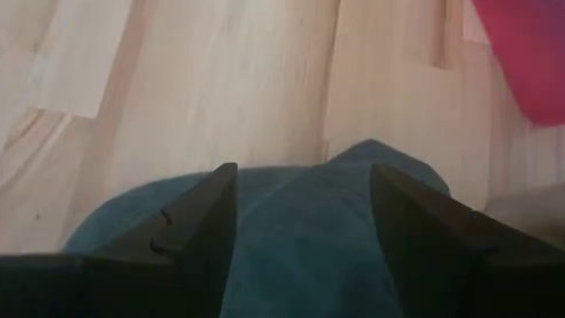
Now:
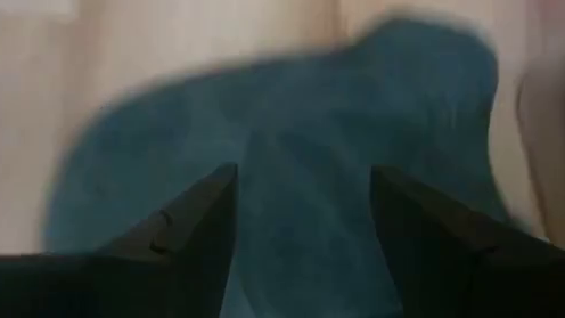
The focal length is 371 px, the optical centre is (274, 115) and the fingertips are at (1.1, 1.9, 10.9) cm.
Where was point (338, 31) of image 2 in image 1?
[320, 155]
